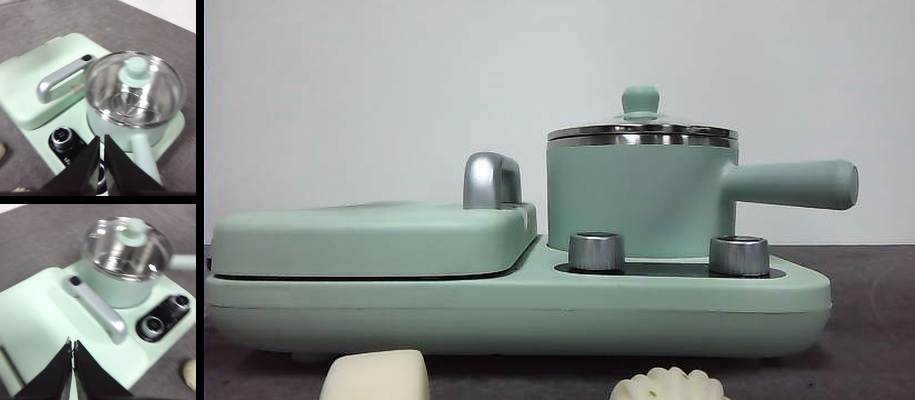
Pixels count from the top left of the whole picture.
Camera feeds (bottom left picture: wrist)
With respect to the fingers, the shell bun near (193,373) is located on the right.
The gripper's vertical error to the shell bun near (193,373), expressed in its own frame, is 0.158 meters down.
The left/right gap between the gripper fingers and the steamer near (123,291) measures 0.085 meters to the right.
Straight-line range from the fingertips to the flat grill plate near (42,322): 0.189 meters.
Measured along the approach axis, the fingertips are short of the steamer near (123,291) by 0.199 meters.
